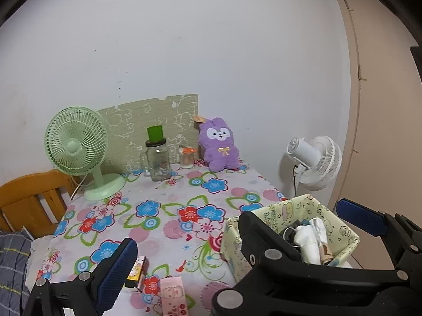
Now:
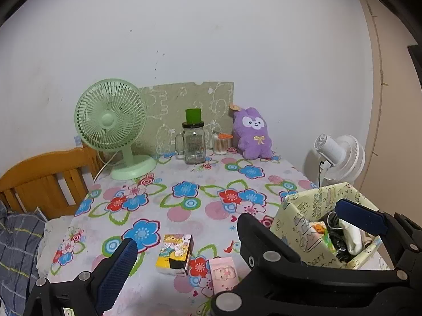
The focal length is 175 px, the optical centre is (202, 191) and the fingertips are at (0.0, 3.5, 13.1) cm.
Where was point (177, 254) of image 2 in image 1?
[131, 274]
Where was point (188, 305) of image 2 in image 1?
out of view
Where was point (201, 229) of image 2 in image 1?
[158, 248]
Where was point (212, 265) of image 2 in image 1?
[162, 284]
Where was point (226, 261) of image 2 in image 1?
[176, 281]
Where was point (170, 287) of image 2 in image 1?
[127, 303]
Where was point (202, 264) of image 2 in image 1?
[155, 283]
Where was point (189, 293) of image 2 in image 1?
[142, 309]
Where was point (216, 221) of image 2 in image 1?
[172, 240]
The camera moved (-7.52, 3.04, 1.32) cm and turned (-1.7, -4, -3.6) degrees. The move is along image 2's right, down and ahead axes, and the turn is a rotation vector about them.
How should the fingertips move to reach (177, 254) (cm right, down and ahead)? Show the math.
In image 1: (131, 274)
Lens distortion: too large to triangulate
Estimated depth ≈ 26.6 cm
Right of the camera ≈ -4.0 cm
Down from the camera ≈ 10.1 cm
Offset = (right, down, depth) - fingertips = (-4.0, 10.1, 26.6) - (0.0, 3.5, 13.1) = (-4.0, 6.6, 13.5) cm
If I closed now, would that point be between the fingertips? no
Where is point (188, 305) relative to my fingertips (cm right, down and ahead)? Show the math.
In image 1: out of view, so can't triangulate
Estimated depth ≈ 21.3 cm
Right of the camera ≈ -2.0 cm
Down from the camera ≈ 16.4 cm
Offset = (right, down, depth) - fingertips = (-2.0, 16.4, 21.3) - (0.0, 3.5, 13.1) = (-2.0, 12.9, 8.2) cm
If I closed now, would that point be between the fingertips? no
